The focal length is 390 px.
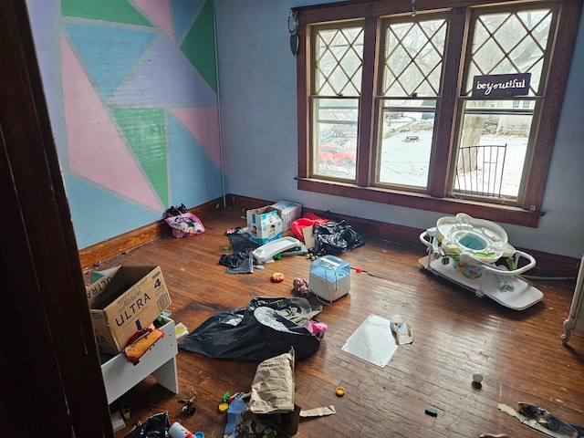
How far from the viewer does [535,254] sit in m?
3.27

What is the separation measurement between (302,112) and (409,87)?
43.8 inches

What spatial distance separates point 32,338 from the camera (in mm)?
514

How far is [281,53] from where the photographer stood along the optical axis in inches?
161

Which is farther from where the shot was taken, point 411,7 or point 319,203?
point 319,203

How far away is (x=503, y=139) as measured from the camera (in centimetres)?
326

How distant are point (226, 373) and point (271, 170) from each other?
9.16 feet

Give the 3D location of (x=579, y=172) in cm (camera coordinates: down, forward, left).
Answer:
(-36, 299, -222)

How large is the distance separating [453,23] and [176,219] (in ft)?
10.4

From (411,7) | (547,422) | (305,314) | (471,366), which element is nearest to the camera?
(547,422)

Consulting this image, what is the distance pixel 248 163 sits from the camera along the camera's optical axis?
4.71 metres

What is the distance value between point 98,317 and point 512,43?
3434 mm

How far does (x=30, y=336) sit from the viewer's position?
513 mm

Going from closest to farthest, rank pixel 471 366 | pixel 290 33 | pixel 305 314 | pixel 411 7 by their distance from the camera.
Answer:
pixel 471 366 → pixel 305 314 → pixel 411 7 → pixel 290 33

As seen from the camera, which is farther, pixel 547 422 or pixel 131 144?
pixel 131 144

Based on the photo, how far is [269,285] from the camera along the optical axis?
315 cm

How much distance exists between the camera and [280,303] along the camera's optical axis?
2719mm

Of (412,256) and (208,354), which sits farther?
(412,256)

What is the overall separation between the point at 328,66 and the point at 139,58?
6.04ft

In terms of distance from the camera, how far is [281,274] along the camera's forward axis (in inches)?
130

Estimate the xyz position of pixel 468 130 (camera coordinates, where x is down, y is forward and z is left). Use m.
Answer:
(-0.77, 3.39, -1.55)

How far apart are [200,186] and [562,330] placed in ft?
12.2

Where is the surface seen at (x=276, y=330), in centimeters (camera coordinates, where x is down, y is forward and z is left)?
(66, 227, 9)
